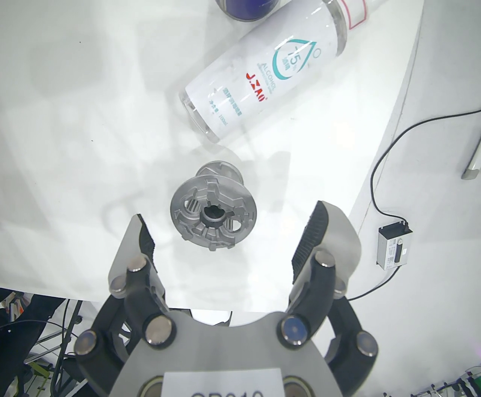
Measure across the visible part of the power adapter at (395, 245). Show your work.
Real size: about 15.4 cm
Endpoints: (378, 244), (410, 246)
Size in the image = sqrt((410 - 378)^2 + (246 - 244)^2) = 32 px
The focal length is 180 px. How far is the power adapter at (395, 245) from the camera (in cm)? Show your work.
Distance = focal length * real size / size in the image = 180 * 15.4 / 32 = 86.6 cm
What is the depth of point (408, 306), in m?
1.147
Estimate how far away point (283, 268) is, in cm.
22.3
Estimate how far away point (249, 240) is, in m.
0.201
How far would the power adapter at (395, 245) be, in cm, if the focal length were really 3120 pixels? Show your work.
Distance = focal length * real size / size in the image = 3120 * 15.4 / 32 = 1501.5 cm
